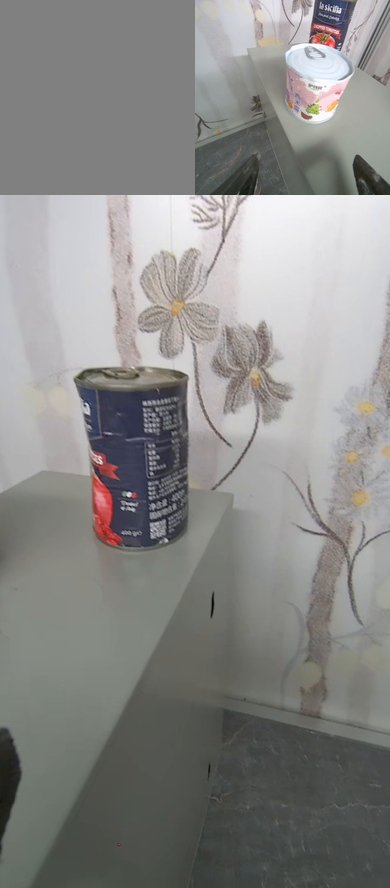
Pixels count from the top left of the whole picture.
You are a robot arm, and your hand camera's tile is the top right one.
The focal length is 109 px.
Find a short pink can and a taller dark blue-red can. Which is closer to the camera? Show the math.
Short pink can: at (317, 84), depth ≈ 9.6 cm
Taller dark blue-red can: at (330, 23), depth ≈ 19.1 cm
Comparison: 9.6 < 19.1
Closer to the camera: short pink can
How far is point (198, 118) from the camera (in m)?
0.393
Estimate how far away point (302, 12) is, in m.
0.378
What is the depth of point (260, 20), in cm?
32.6
